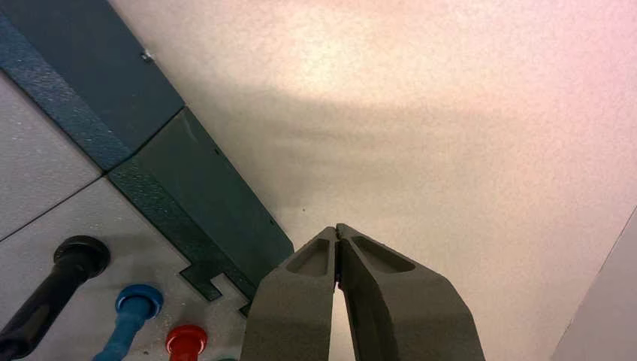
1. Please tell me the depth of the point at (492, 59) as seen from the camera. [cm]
Around 18.3 cm.
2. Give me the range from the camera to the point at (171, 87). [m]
Around 0.157 m.
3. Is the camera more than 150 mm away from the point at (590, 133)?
Yes
